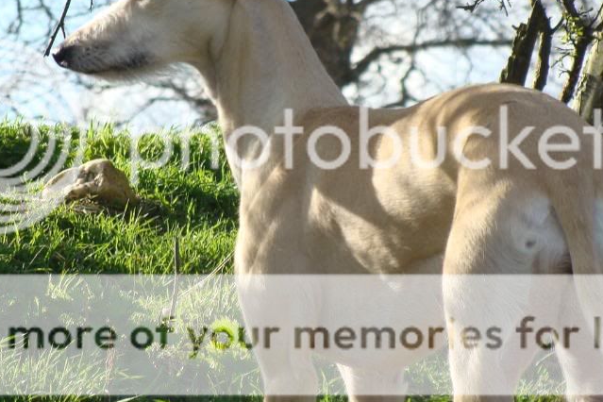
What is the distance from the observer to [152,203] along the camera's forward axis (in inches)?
538

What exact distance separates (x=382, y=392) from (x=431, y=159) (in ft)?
6.52

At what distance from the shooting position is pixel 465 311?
5655 millimetres

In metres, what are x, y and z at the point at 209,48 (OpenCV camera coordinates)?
(-0.37, -0.61, 8.41)

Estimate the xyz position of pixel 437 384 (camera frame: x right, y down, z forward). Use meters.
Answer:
(0.72, 0.97, 11.14)

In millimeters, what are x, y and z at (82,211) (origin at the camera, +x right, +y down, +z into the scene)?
(-1327, 66, 12752)

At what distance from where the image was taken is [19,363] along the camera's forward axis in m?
9.21

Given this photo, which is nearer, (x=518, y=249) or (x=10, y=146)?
(x=518, y=249)

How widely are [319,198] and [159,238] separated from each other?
536 cm

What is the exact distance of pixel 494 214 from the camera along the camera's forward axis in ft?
18.5

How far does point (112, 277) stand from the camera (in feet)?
36.9

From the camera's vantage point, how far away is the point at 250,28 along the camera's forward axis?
820 cm

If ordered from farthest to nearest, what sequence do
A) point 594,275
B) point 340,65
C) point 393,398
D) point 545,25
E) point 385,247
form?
point 340,65
point 545,25
point 393,398
point 385,247
point 594,275

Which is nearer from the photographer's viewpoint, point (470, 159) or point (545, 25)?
point (470, 159)

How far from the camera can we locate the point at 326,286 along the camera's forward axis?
7336 millimetres

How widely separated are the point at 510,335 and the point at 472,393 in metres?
0.23

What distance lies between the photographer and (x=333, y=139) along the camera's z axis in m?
7.50

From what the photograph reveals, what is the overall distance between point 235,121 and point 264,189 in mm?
720

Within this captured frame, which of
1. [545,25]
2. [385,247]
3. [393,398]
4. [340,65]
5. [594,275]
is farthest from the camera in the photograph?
[340,65]

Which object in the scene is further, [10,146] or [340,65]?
[340,65]

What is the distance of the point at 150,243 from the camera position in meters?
12.3

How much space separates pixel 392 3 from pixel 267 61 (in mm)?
21329

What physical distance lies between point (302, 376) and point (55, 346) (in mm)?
2551
